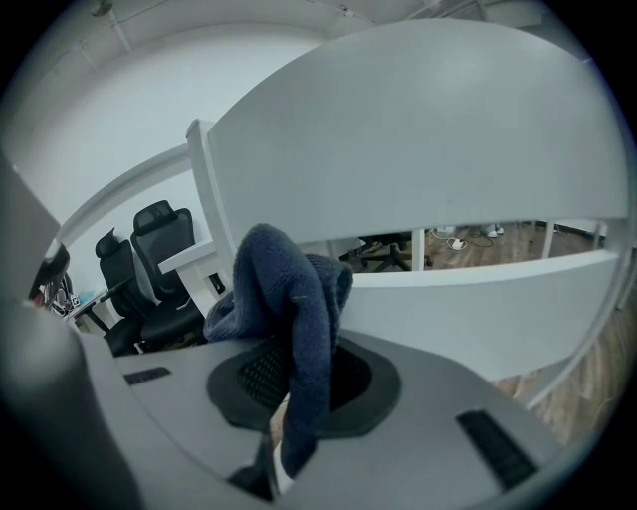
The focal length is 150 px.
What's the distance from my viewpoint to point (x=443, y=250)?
Around 1.228 metres.
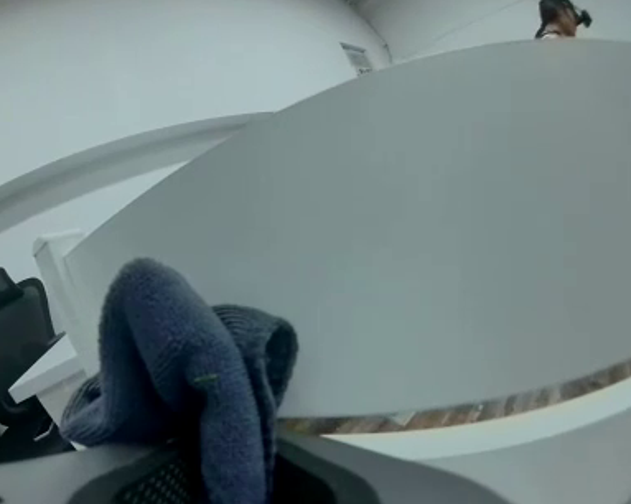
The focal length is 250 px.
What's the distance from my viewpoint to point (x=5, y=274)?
Around 0.526 metres.
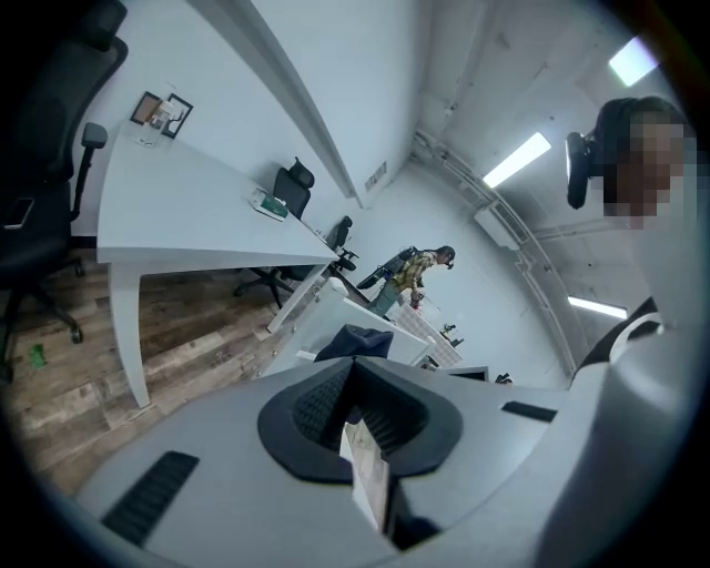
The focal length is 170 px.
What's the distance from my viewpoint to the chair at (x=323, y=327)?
Around 0.236 metres.
